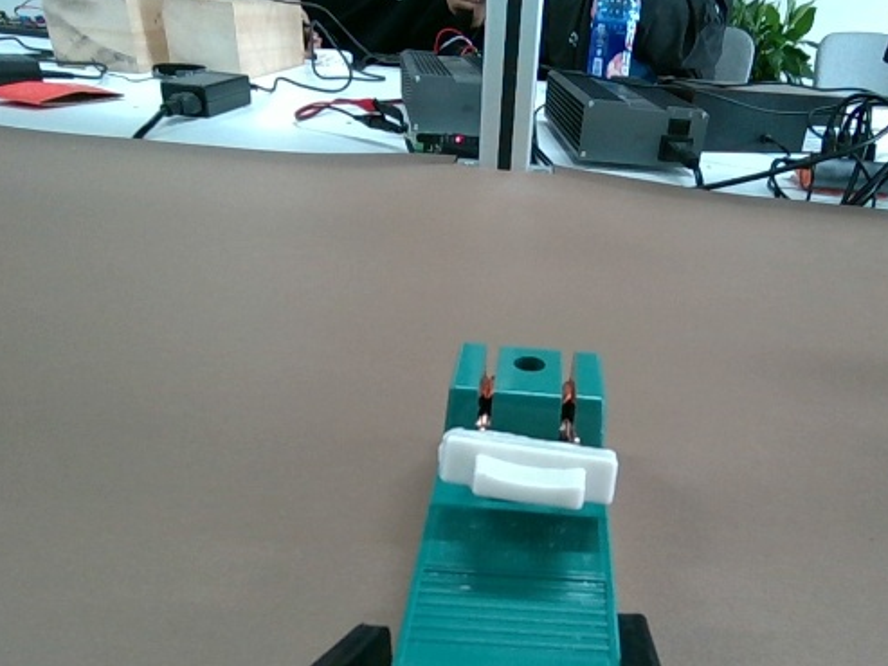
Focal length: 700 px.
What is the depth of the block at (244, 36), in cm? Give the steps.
True size ≈ 17.4 cm
Opposite edges: (166, 36), (301, 36)
Apparent size = 301 - 166 = 135 px
Depth = focal length * true size / apparent size = 700 * 17.4 / 135 = 90.2 cm
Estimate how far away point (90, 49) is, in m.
0.86
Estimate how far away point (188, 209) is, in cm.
41.8
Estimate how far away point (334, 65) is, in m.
1.03
